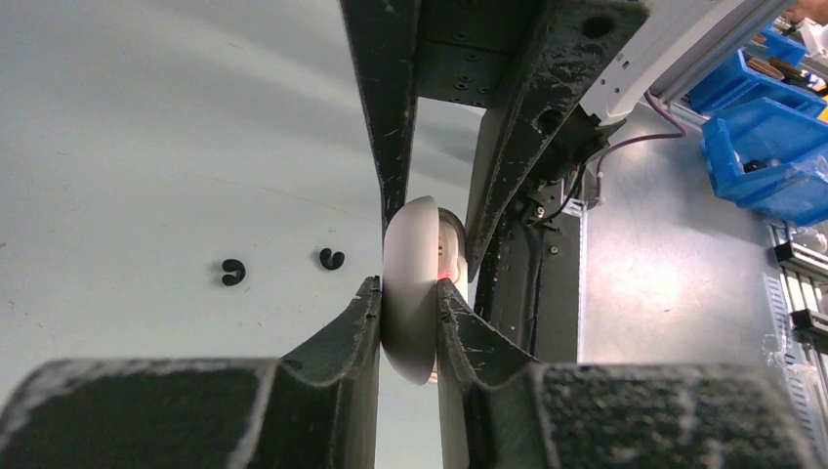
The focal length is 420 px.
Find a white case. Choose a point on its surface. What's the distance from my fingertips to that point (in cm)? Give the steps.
Where the fingertips would meet: at (412, 289), depth ≈ 14.9 cm
White case: at (406, 244), depth ≈ 14.1 cm
Ahead = object depth - fingertip depth = 14.1 - 14.9 = -0.8 cm
Right of the fingertips ≈ -0.2 cm
Down from the fingertips ≈ -1.6 cm
Straight-line distance = √(ahead² + right² + down²) = √((-0.8)² + (-0.2)² + (-1.6)²) = 1.8 cm
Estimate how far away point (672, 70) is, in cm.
74.7
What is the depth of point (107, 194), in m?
0.42
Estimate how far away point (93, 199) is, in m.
0.42
